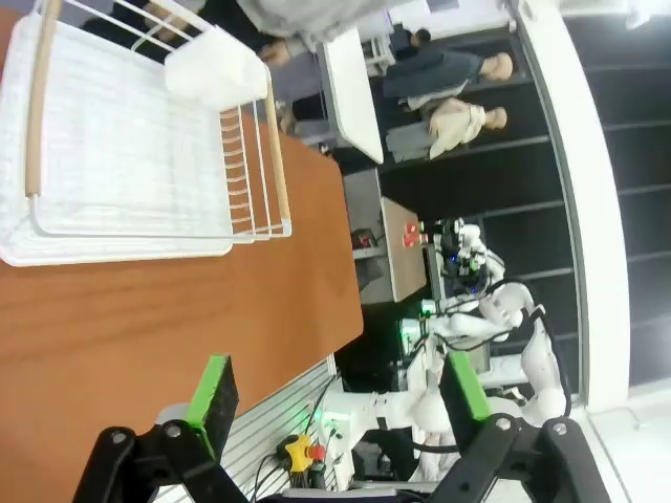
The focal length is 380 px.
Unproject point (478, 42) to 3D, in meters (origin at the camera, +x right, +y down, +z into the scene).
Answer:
(1.966, -2.932, 4.352)

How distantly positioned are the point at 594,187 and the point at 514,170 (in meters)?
1.067

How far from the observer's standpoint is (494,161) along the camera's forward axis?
173.94 inches

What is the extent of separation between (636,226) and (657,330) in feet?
4.400

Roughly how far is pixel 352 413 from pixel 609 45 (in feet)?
17.938

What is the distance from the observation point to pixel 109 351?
39.5 centimetres

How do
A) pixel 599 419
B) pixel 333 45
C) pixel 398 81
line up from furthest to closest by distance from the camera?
1. pixel 599 419
2. pixel 398 81
3. pixel 333 45

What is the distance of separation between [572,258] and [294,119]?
12.051 feet

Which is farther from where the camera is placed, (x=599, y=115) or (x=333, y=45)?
(x=599, y=115)

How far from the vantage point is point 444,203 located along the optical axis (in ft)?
15.364

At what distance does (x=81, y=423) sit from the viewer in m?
0.333

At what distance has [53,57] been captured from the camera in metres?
0.336

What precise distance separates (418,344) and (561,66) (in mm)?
4161

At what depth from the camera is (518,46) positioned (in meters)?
4.153

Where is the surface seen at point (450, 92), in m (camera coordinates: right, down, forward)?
(0.770, -1.095, 2.288)

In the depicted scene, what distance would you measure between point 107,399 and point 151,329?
11.9 centimetres

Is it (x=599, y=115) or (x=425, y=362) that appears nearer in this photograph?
(x=425, y=362)

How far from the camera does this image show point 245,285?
69.3cm

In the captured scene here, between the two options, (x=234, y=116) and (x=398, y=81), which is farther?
(x=398, y=81)

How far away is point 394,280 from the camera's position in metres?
2.081

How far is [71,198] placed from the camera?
37.1cm

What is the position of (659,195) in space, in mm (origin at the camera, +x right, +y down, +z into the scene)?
(4027, -768, 3411)

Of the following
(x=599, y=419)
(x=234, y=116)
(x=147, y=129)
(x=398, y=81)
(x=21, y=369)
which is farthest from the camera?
(x=599, y=419)
